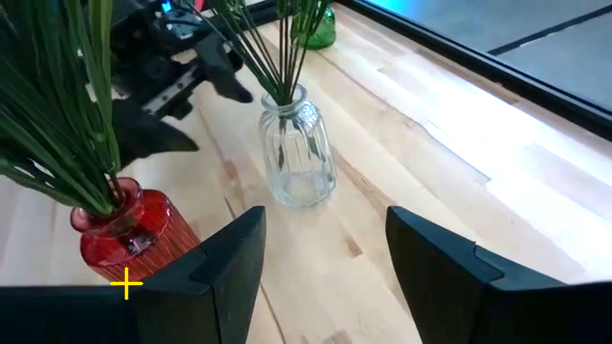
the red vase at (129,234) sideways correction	4 inches to the left
